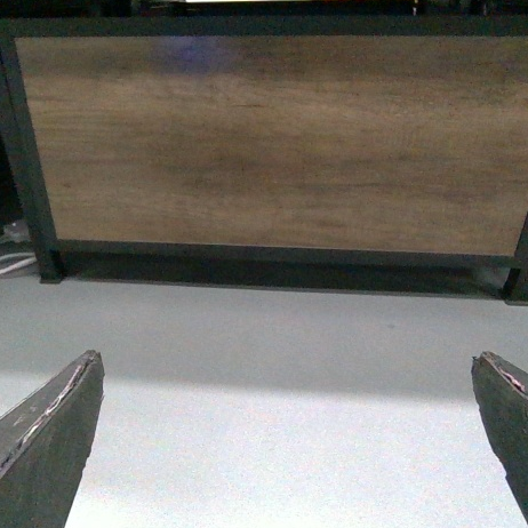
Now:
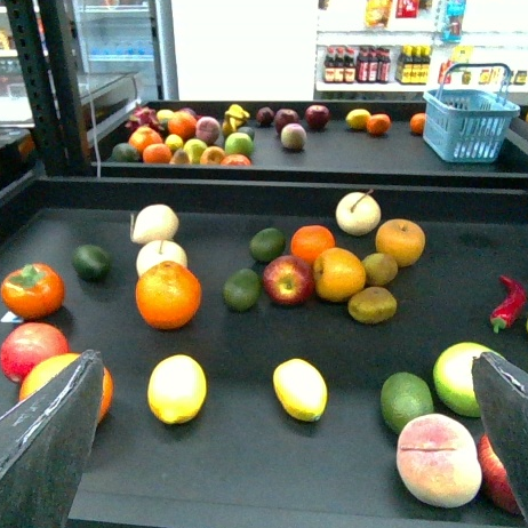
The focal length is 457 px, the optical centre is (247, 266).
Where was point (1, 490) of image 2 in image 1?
on the gripper
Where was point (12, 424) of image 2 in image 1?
on the gripper
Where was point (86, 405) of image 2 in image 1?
on the gripper
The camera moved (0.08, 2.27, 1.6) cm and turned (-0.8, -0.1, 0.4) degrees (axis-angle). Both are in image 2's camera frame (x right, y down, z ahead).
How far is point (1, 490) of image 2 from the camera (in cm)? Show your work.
In image 1: it moves with the camera, so can't triangulate
Depth by eye ≈ 6.6 cm
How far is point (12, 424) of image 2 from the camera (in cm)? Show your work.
In image 1: it moves with the camera, so can't triangulate
Depth by eye ≈ 7.3 cm
